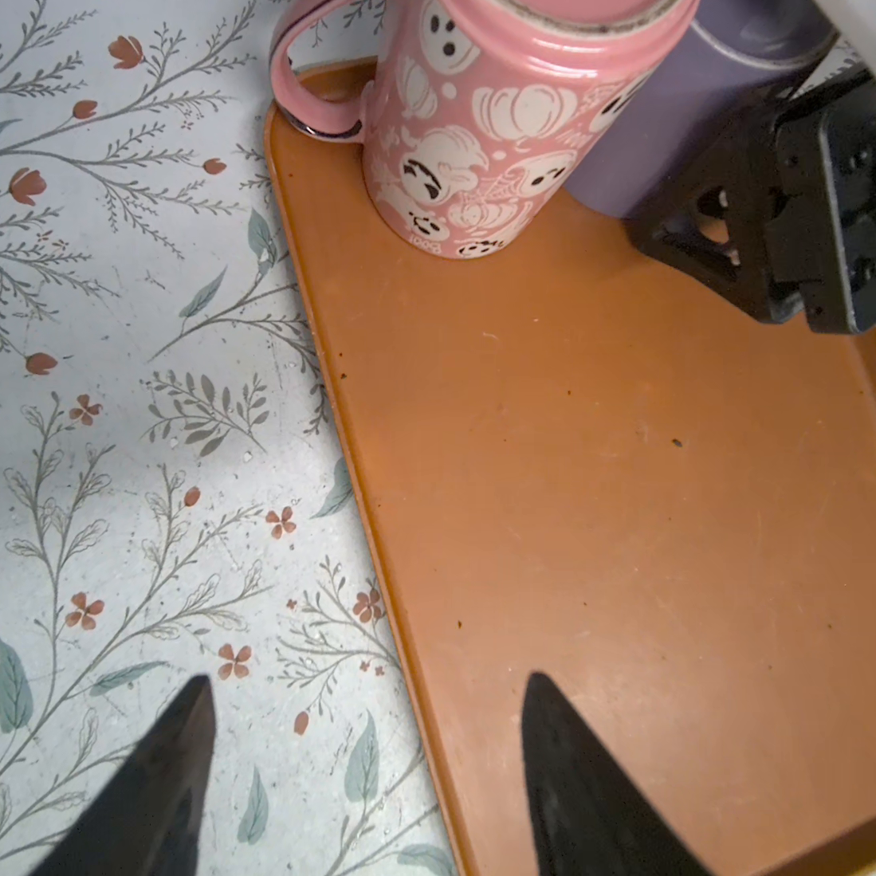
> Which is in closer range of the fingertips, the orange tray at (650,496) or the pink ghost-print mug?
The pink ghost-print mug
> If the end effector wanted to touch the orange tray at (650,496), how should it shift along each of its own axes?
Right 13.2 cm, down 6.0 cm, forward 13.8 cm
